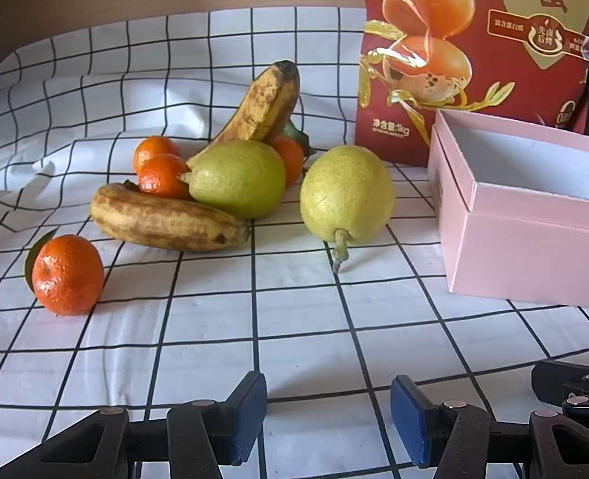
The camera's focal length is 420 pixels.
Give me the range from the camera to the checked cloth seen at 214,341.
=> 19.3 cm
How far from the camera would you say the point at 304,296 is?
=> 22.2 cm
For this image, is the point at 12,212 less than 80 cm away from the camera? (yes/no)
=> yes
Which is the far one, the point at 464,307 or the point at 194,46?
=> the point at 194,46
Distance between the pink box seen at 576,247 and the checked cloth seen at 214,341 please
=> 19.5 cm
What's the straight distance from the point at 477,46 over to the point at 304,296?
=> 28.5 cm
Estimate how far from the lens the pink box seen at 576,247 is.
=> 18.8 cm
